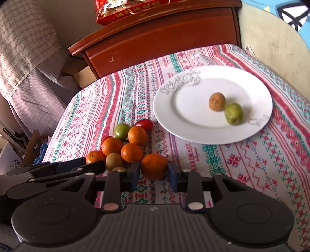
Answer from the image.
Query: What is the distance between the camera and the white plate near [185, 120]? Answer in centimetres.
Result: 21.1
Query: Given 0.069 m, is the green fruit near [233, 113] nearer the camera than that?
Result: No
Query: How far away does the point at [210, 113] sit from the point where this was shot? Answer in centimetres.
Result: 20.6
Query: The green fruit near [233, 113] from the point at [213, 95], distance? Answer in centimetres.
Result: 4.6
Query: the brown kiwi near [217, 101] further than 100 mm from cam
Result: Yes
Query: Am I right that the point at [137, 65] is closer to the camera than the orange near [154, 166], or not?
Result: No
